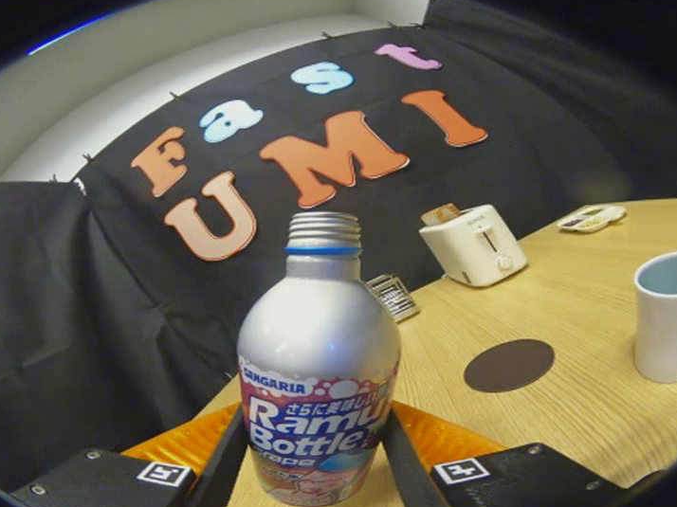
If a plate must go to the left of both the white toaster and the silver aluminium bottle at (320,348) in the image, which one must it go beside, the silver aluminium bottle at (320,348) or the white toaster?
The silver aluminium bottle
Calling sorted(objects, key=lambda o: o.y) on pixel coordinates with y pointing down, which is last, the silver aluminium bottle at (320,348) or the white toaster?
The silver aluminium bottle
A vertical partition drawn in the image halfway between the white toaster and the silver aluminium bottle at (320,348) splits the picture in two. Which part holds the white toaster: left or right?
Right
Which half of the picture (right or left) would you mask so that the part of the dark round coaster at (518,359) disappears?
Right
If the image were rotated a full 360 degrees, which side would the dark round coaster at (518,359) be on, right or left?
Right
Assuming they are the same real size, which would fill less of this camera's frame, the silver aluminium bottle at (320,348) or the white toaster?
The white toaster
